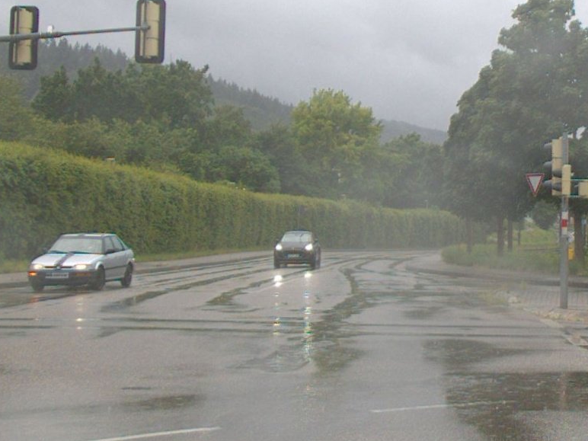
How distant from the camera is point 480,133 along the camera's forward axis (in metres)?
43.4

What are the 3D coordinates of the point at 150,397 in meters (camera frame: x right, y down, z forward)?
(-1.26, 1.50, 11.17)

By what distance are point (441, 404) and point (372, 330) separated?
317 inches

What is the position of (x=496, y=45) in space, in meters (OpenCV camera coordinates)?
(7.36, -6.11, 44.37)

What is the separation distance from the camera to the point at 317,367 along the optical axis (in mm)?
13927

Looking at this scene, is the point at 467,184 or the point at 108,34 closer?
the point at 108,34

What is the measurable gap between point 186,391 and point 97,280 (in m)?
20.3

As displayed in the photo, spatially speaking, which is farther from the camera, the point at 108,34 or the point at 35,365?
the point at 108,34

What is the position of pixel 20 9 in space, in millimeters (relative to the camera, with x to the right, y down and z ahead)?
(-5984, -4437, 28043)

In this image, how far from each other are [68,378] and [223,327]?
6.52 m

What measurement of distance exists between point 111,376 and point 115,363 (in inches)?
42.2

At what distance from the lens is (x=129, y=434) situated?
9173 millimetres

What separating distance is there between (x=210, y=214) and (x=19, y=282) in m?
41.7

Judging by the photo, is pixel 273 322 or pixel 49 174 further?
pixel 49 174

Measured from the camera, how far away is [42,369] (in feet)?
44.3

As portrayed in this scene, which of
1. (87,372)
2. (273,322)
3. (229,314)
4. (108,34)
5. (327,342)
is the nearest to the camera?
(87,372)

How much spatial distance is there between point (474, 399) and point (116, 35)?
59.7 feet

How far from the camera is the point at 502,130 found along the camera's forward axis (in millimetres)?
42560

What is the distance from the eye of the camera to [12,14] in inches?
1104

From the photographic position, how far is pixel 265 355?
1486cm

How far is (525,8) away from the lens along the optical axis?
1727 inches

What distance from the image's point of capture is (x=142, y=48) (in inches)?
1070

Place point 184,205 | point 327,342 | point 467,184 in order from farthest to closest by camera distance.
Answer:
point 184,205, point 467,184, point 327,342
